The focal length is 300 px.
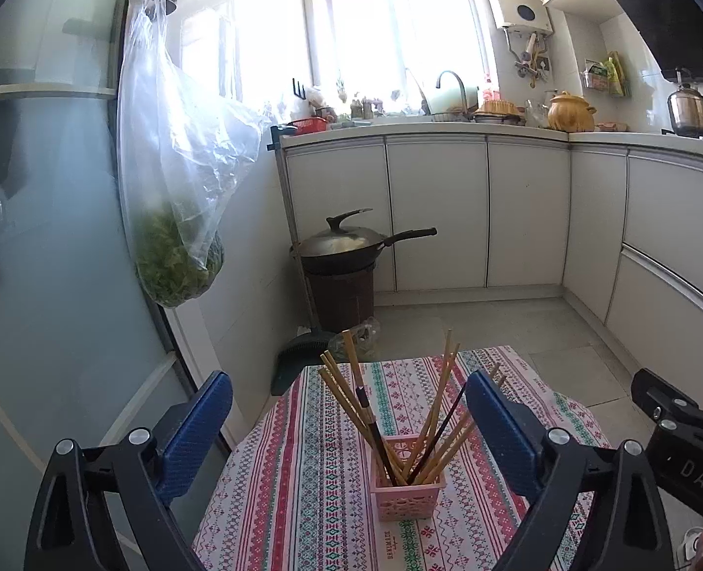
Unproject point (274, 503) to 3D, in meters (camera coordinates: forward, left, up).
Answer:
(0.324, 0.105, -0.297)

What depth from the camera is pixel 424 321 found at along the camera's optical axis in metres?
1.213

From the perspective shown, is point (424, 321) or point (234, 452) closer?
point (234, 452)

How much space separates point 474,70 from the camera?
1.331 m

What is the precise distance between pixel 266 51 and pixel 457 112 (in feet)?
3.151

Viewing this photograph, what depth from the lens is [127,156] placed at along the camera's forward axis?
0.213 meters

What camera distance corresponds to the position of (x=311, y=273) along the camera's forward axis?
1018 millimetres

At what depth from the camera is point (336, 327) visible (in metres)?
1.107

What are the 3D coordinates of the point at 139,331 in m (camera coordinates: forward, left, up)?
(0.311, 0.267, -0.056)

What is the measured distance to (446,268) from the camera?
1.233 meters

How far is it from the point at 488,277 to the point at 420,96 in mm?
1072

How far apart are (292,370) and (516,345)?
802mm

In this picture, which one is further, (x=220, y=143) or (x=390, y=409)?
(x=390, y=409)

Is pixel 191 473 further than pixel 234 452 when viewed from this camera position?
No

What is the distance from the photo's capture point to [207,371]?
1.400 ft

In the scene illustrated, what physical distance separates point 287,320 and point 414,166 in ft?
2.482

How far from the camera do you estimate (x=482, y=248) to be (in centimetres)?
117.2

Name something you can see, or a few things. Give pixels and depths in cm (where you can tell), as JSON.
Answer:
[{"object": "holder", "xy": [407, 482]}, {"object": "wok", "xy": [345, 246], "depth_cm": 93.7}, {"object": "bin", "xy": [340, 295], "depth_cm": 102.8}, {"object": "table", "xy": [301, 486], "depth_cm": 35.1}]
